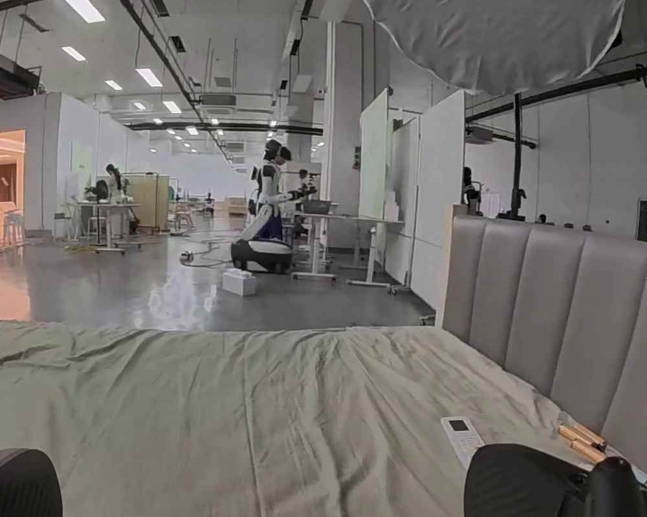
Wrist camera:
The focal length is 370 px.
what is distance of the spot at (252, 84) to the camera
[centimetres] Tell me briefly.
Measured from the camera, the spot at (252, 84) is 722cm away.

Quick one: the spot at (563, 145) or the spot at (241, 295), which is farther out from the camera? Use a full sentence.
Of the spot at (241, 295) and the spot at (563, 145), the more distant from the viewpoint is the spot at (563, 145).

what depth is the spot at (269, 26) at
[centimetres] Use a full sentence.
Along the camera's viewing axis, the spot at (269, 26) is 616cm out.

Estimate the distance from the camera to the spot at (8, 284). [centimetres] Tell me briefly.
The depth of the spot at (8, 284) is 291cm.

